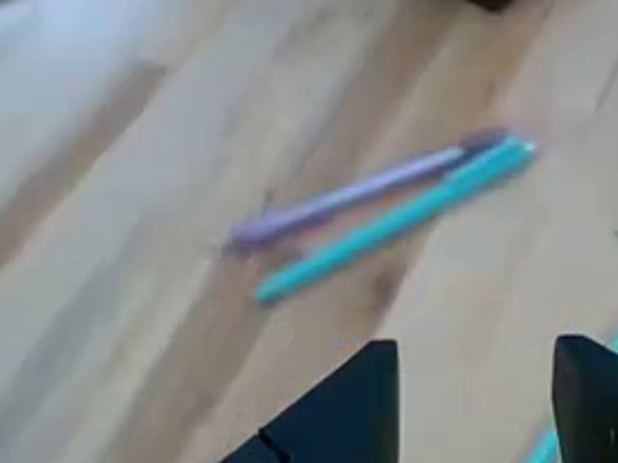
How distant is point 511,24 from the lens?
0.396 metres

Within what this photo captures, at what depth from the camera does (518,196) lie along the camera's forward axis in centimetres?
32.5

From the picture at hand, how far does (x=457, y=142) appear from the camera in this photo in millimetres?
352

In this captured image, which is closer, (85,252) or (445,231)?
(445,231)

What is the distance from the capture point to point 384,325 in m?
0.301

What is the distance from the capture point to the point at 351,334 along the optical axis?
0.302m

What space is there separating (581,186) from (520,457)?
0.415ft

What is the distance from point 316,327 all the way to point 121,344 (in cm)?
8.1

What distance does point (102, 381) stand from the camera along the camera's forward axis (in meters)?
0.314

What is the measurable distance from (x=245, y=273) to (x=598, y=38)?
8.46 inches

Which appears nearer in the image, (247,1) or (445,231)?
(445,231)

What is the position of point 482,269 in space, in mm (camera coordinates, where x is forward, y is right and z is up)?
(307, 72, -15)

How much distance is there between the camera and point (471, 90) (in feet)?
1.221

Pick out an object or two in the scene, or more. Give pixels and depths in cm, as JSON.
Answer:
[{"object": "teal pen", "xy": [402, 222], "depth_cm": 32.7}]

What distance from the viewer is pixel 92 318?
33.6 cm

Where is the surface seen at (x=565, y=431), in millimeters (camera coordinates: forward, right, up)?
(96, 33, -26)

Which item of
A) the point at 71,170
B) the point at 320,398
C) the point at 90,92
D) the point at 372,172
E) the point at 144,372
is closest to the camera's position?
the point at 320,398

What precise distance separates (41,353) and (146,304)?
4.6cm
